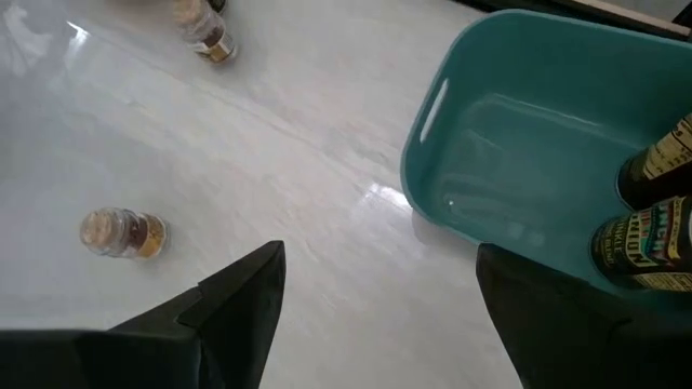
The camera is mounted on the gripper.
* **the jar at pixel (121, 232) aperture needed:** 0.038 m
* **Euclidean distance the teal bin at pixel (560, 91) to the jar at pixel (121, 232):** 0.355 m
